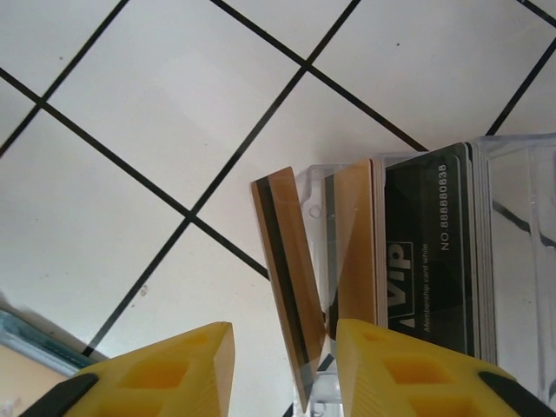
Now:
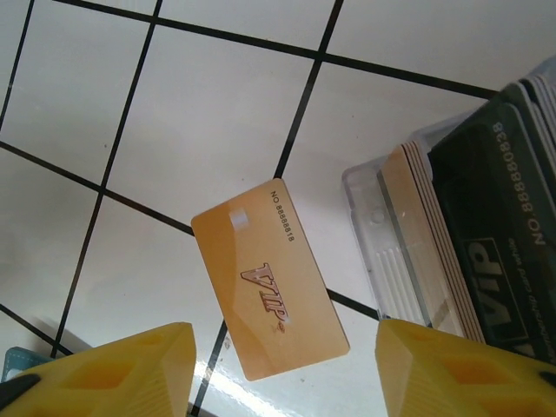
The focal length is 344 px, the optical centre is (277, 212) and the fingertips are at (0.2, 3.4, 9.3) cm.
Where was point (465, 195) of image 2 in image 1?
[401, 209]
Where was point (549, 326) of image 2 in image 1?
[432, 305]
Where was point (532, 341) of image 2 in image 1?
[416, 316]
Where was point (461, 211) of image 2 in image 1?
[394, 220]
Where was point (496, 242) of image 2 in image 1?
[413, 246]
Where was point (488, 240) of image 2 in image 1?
[407, 243]
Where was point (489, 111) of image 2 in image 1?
[439, 156]
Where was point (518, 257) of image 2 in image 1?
[426, 257]
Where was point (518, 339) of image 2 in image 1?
[406, 315]
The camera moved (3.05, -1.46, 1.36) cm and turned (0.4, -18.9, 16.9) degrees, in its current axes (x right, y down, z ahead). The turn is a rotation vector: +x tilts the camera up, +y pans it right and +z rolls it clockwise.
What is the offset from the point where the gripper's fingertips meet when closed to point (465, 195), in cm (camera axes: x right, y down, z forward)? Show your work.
Same point in image 1: (401, 209)
Lens distortion: small
With the camera's turn undone = (401, 209) rotated by (-0.4, 18.9, -16.9) degrees = (543, 149)
Shift in x = 543 - 465 = 78 px
Pixels from centre = 543 - 277 = 266 px
Depth = (focal length * move right - pixels from centre * move ahead) / shift = (344 * 3.05 - 266 * 1.36) / 78 = (1049.2 - 361.76) / 78 = 687.44 / 78 = 8.8 cm
Right of the camera = (x - centre x) * depth / focal length = (465 - 277) * 8.8 / 344 = 4.8 cm
Down from the camera = (y - centre y) * depth / focal length = (195 - 212) * 8.8 / 344 = -0.4 cm
Offset = (right, down, depth) - fingertips = (4.8, -0.4, 8.8) - (0.2, 3.4, 9.3) = (4.6, -3.8, -0.5) cm
Is that point where the fingertips would close? no
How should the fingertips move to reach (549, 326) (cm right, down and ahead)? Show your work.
Same point in image 1: (432, 305)
Lens distortion: small
With the camera's turn undone = (432, 305) rotated by (-0.4, 18.9, -16.9) degrees = (628, 251)
Shift in x = 628 - 549 = 79 px
Pixels from centre = 628 - 277 = 351 px
Depth = (focal length * move right - pixels from centre * move ahead) / shift = (344 * 3.05 - 351 * 1.36) / 79 = (1049.2 - 477.36) / 79 = 571.84 / 79 = 7.2 cm
Right of the camera = (x - centre x) * depth / focal length = (549 - 277) * 7.2 / 344 = 5.7 cm
Down from the camera = (y - centre y) * depth / focal length = (326 - 212) * 7.2 / 344 = 2.4 cm
Offset = (right, down, depth) - fingertips = (5.7, 2.4, 7.2) - (0.2, 3.4, 9.3) = (5.5, -1.0, -2.1) cm
Is that point where the fingertips would close? no
